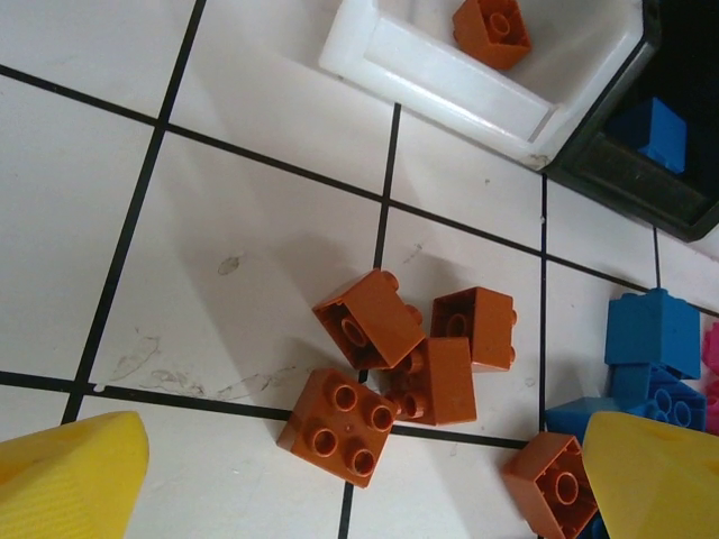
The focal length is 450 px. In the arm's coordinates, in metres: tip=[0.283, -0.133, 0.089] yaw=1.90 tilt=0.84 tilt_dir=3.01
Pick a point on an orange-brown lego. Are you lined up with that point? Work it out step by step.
Orange-brown lego: pixel (340, 421)
Spot straight below the gripper: (263, 416)
Error right in the image ≈ 0.023 m
Error up in the image ≈ -0.001 m
Image right, in the arm's axes = (cos(yaw), sin(yaw)) = (cos(1.90), sin(1.90)) = (-0.323, 0.946)
Image up, in the arm's axes = (-sin(yaw), cos(yaw)) = (-0.946, -0.323)
Move = error right · image right + error up · image up = 0.023 · (-0.323, 0.946) + (-0.001) · (-0.946, -0.323) = (-0.006, 0.022) m
Goal = tip + move = (0.283, -0.133) + (-0.006, 0.022) = (0.277, -0.111) m
Distance to move = √((-0.006)² + 0.022²) = 0.023 m
Lined up (within 0.02 m)? 0.023 ≥ 0.02, so no
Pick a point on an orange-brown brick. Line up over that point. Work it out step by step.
Orange-brown brick: pixel (375, 330)
Spot straight below the gripper: (263, 416)
Error right in the image ≈ 0.030 m
Error up in the image ≈ 0.030 m
Image right, in the arm's axes = (cos(yaw), sin(yaw)) = (cos(1.90), sin(1.90)) = (-0.323, 0.946)
Image up, in the arm's axes = (-sin(yaw), cos(yaw)) = (-0.946, -0.323)
Move = error right · image right + error up · image up = 0.030 · (-0.323, 0.946) + 0.030 · (-0.946, -0.323) = (-0.038, 0.019) m
Goal = tip + move = (0.283, -0.133) + (-0.038, 0.019) = (0.245, -0.114) m
Distance to move = √((-0.038)² + 0.019²) = 0.042 m
Lined up to begin with (within 0.02 m)? 0.042 ≥ 0.02, so no
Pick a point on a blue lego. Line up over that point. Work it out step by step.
Blue lego: pixel (653, 328)
Spot straight below the gripper: (263, 416)
Error right in the image ≈ 0.194 m
Error up in the image ≈ 0.041 m
Image right, in the arm's axes = (cos(yaw), sin(yaw)) = (cos(1.90), sin(1.90)) = (-0.323, 0.946)
Image up, in the arm's axes = (-sin(yaw), cos(yaw)) = (-0.946, -0.323)
Move = error right · image right + error up · image up = 0.194 · (-0.323, 0.946) + 0.041 · (-0.946, -0.323) = (-0.101, 0.170) m
Goal = tip + move = (0.283, -0.133) + (-0.101, 0.170) = (0.182, 0.037) m
Distance to move = √((-0.101)² + 0.170²) = 0.198 m
Lined up to begin with (within 0.02 m)? 0.198 ≥ 0.02, so no
